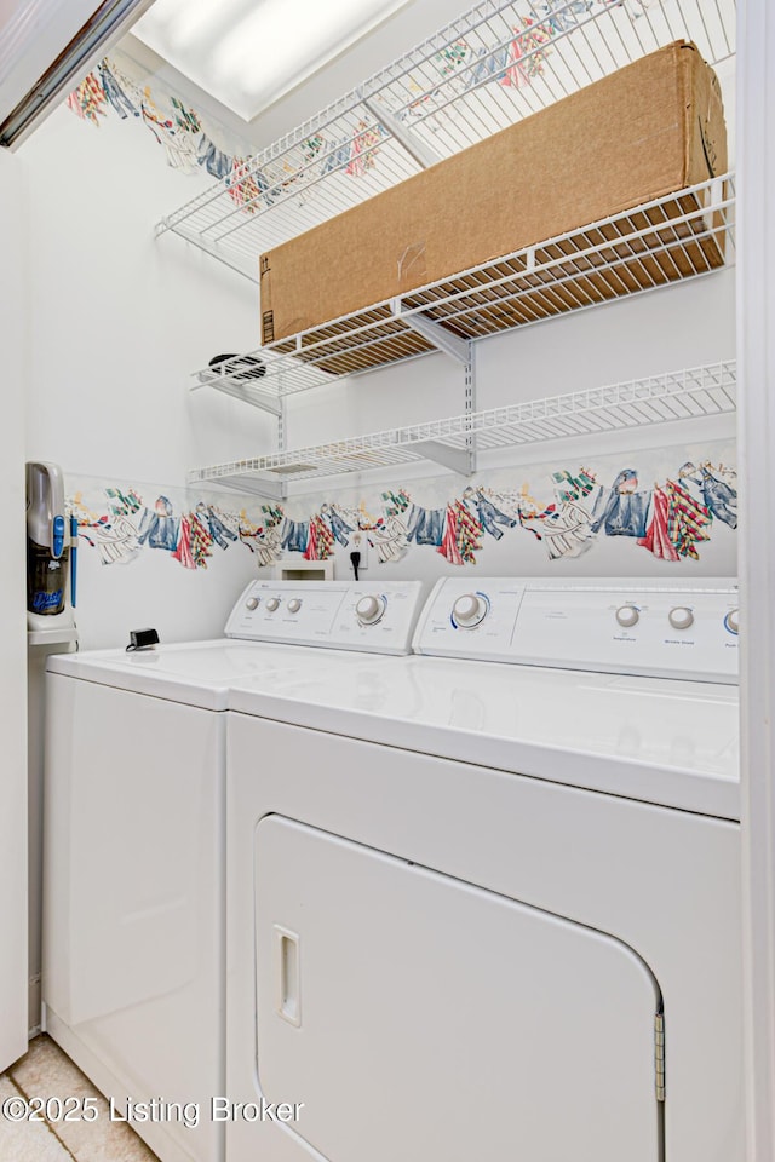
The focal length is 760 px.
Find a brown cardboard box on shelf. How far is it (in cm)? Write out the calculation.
Pixel: (507, 201)
Edge pixels: (264, 314), (718, 99)
Apparent span = √((718 - 264)² + (314 - 99)²) = 502 px
Real span ≈ 88.7 cm
Depth = focal length × real span / apparent span = 760 × 88.7 / 502 = 134.3 cm
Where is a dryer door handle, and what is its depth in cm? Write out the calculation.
Pixel: (287, 974)
Edge pixels: (280, 925), (291, 1024)
Apparent span = √((291 - 280)² + (1024 - 925)²) = 100 px
Real span ≈ 13.7 cm
Depth = focal length × real span / apparent span = 760 × 13.7 / 100 = 104.1 cm
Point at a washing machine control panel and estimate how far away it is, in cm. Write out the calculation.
Pixel: (587, 626)
Edge pixels: (420, 619), (738, 631)
Apparent span = √((738 - 420)² + (631 - 619)²) = 318 px
Real span ≈ 55.6 cm
Depth = focal length × real span / apparent span = 760 × 55.6 / 318 = 132.9 cm
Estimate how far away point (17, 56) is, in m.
1.266
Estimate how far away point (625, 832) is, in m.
0.764
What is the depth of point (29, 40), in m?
1.237
